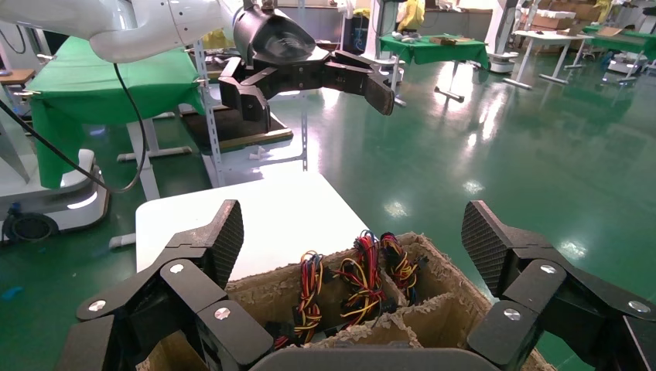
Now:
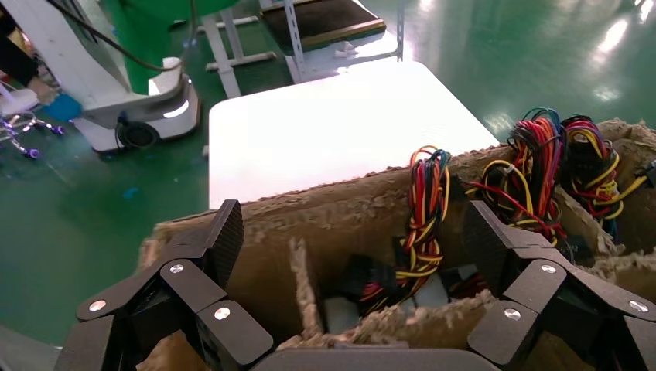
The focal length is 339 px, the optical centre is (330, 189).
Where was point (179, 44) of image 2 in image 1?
[87, 132]
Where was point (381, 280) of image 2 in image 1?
[285, 333]
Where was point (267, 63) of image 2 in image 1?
[182, 157]
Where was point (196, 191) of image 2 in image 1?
[98, 285]
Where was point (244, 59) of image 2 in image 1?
[159, 152]
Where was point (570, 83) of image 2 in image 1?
[436, 183]
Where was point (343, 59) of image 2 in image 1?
[256, 160]
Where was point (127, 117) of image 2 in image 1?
[20, 208]
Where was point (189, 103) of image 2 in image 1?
[98, 195]
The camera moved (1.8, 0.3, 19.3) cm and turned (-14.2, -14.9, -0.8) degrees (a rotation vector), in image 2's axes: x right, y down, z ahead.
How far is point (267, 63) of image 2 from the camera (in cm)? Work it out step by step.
Same point in image 1: (182, 157)
Lens distortion: small
Corrected for the turn = (182, 157) rotated by (14.2, 14.9, 0.8) degrees = (275, 72)
Shift in y = 72 - 63 = 9 px, too small to triangulate
Estimated depth ≈ 237.0 cm
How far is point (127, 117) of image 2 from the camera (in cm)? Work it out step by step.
Same point in image 1: (20, 208)
Lens distortion: small
Corrected for the turn = (20, 208) rotated by (14.2, 14.9, 0.8) degrees = (150, 124)
Shift in x = 150 - 127 = 23 px
Pixels from centre = 150 - 330 = -180 px
Depth = (focal length × move right - pixels from centre × move ahead) / shift = (339 × 1.8 - (-180) × 19.3) / 23 = (610.2 - (-3474)) / 23 = 4084.2 / 23 = 177.6 cm
